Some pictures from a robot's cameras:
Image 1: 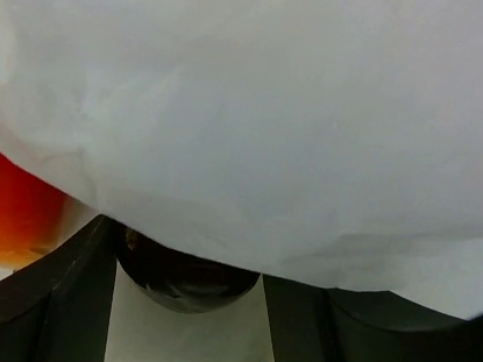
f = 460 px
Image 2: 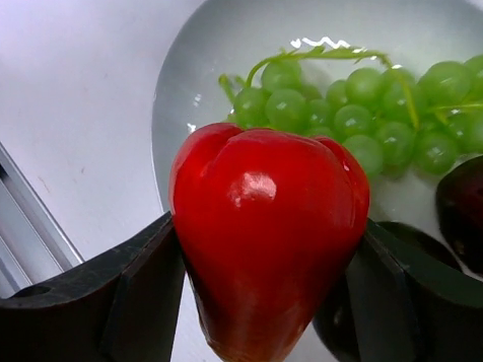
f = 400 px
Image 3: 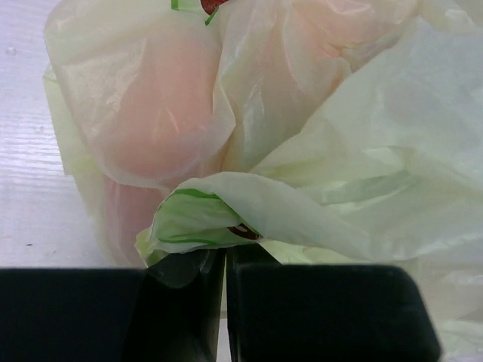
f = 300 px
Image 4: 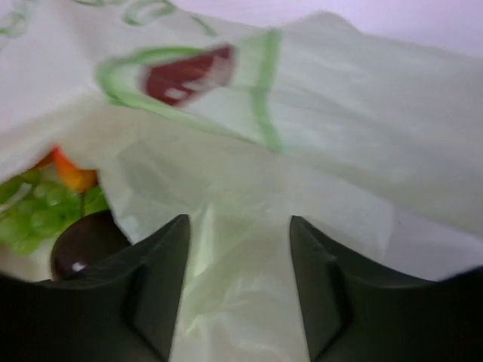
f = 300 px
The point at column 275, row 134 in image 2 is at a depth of 0.105 m.
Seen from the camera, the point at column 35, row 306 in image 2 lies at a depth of 0.061 m.
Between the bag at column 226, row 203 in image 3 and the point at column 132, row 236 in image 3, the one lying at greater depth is the point at column 132, row 236 in image 3.
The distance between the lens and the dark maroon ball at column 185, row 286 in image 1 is 0.120 m.
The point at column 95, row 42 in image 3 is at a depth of 0.173 m.
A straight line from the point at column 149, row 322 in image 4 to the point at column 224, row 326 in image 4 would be 0.103 m long.
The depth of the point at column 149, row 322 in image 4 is 0.088 m.
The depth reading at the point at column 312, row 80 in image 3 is 0.186 m.
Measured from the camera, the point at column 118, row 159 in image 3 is 0.168 m away.
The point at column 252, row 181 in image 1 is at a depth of 0.085 m.
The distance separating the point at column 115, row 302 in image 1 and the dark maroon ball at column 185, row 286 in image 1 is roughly 0.043 m.
